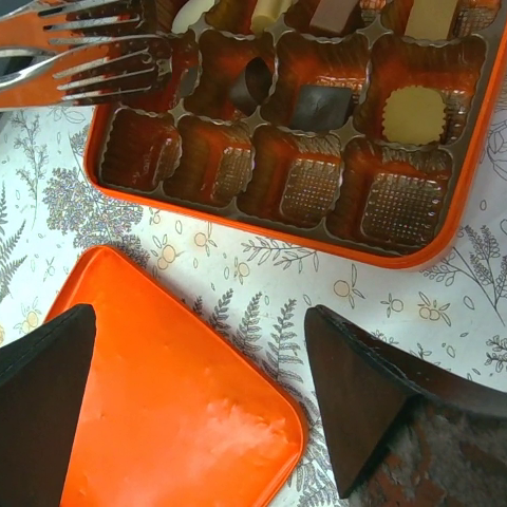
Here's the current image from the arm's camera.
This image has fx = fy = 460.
From the point of view of a person staring straight into this camera, is the orange compartmented box at column 351, row 187 toward their left or right?
Answer:
Left.
Would the orange compartmented box at column 351, row 187 get closer to the centre if the camera's view shifted right?
Answer:
Yes.
